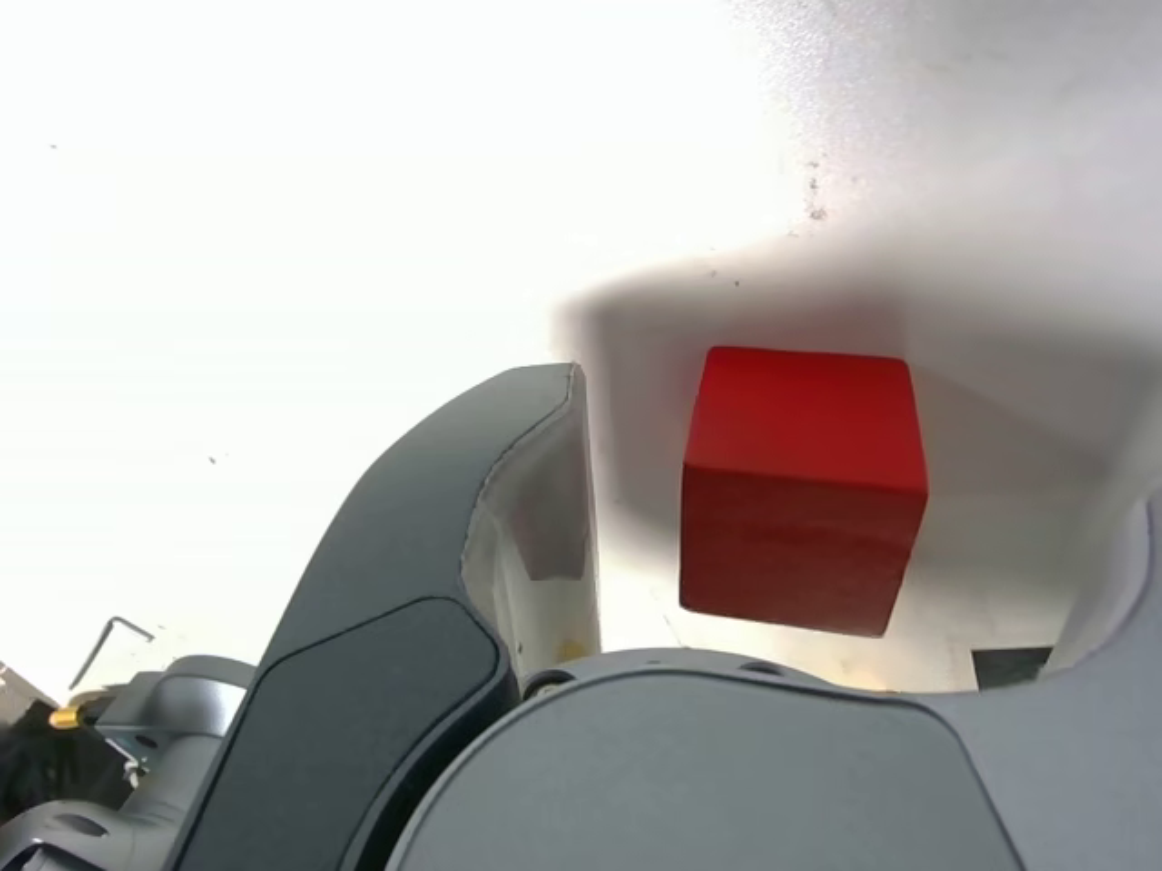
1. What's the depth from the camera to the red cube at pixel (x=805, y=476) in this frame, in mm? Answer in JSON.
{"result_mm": 118}
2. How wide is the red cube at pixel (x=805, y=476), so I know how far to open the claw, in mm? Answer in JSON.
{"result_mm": 39}
